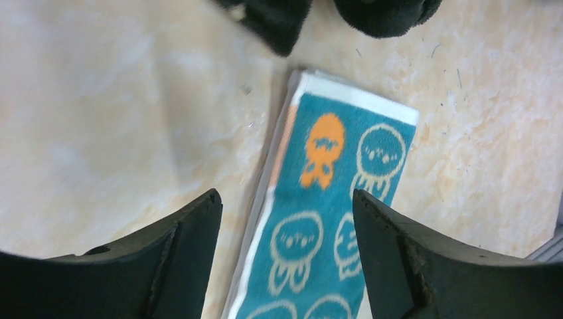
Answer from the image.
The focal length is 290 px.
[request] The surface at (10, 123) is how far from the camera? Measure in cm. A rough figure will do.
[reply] Its depth is about 14cm.
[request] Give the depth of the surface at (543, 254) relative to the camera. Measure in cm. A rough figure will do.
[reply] 57cm or so.
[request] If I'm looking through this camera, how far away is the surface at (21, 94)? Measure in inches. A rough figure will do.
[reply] Approximately 6in.
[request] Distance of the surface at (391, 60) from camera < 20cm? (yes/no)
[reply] no
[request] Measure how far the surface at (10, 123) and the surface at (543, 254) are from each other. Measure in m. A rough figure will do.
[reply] About 0.81m.
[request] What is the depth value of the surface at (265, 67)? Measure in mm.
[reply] Close to 201mm.
